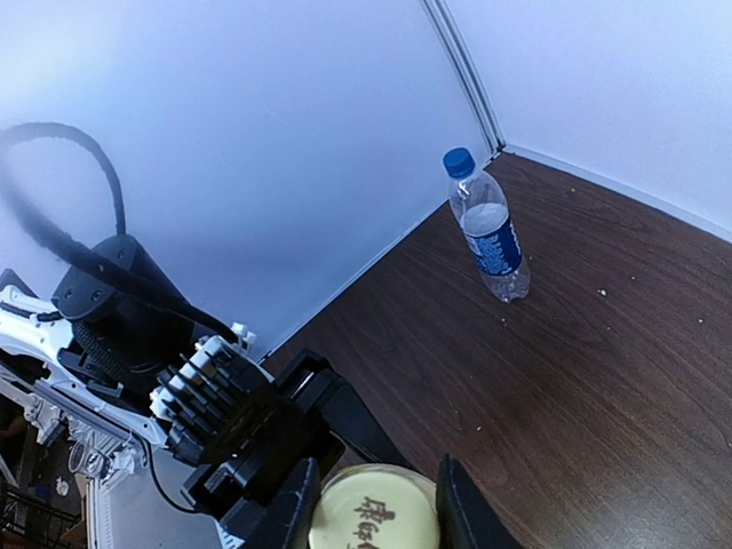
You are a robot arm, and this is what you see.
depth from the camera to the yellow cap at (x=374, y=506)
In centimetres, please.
7.6 centimetres
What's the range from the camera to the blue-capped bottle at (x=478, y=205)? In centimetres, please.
39.6 centimetres
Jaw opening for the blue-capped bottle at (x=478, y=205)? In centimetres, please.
5.7 centimetres
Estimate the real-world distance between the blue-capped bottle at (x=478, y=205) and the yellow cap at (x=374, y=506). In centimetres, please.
36.1 centimetres
